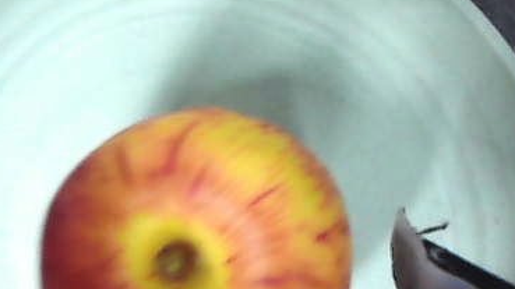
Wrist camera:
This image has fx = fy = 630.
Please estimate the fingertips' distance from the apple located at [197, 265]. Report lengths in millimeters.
11 mm
